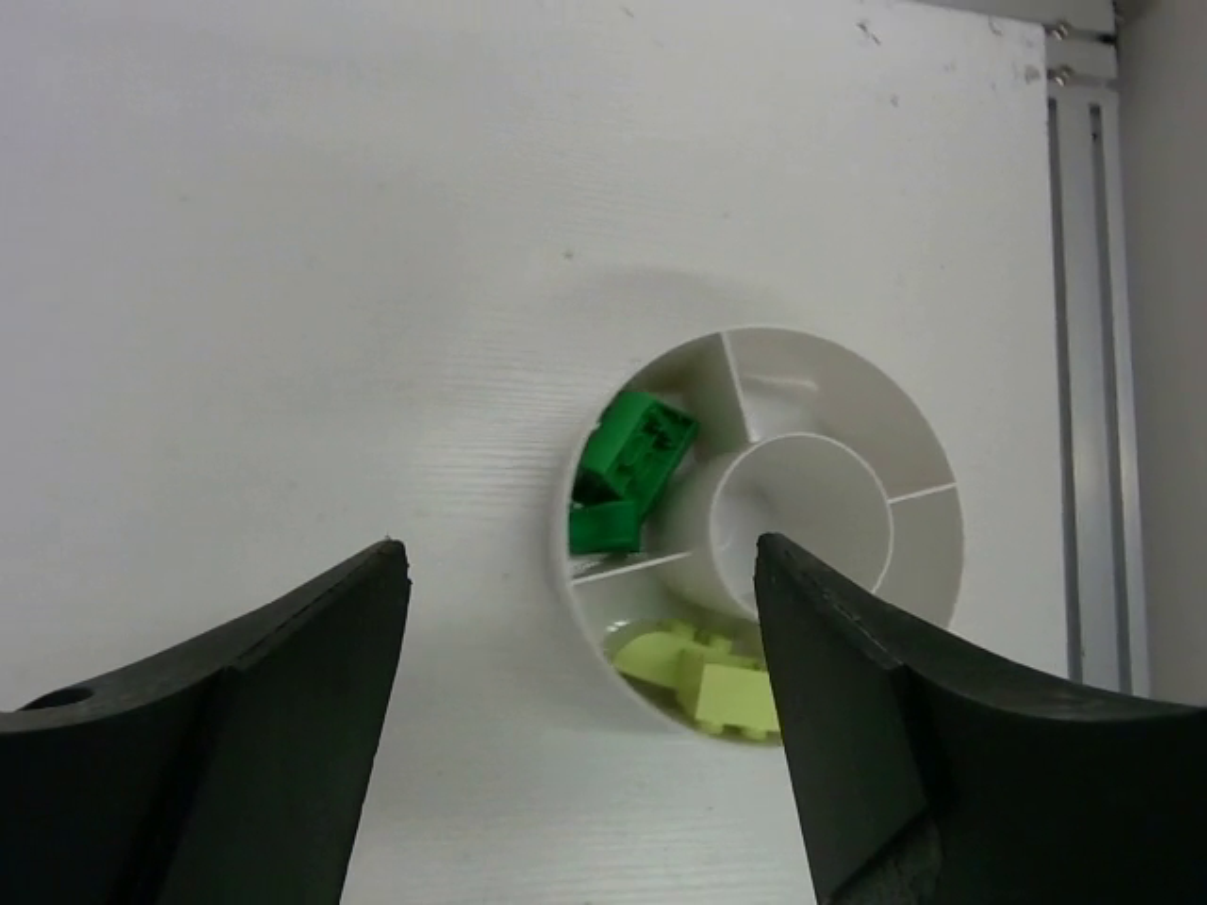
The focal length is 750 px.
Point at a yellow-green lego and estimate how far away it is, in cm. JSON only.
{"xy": [723, 696], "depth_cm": 25.0}
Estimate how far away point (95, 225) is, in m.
0.323
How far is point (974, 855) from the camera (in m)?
0.065
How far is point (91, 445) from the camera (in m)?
0.312
